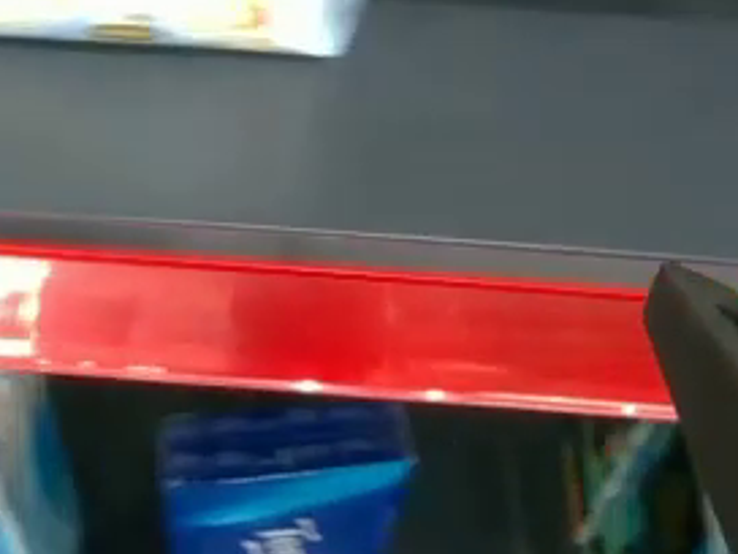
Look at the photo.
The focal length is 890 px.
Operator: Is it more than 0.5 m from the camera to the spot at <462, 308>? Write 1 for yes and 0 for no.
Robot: 0
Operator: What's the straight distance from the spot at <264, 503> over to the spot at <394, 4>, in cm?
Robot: Close to 27.5 cm.
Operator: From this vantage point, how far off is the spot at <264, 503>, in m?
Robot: Approximately 0.476 m.
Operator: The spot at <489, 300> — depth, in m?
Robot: About 0.244 m.
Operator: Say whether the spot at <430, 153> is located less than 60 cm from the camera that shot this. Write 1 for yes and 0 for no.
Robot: 1
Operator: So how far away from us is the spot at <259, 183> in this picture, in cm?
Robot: I'd estimate 25.2 cm.
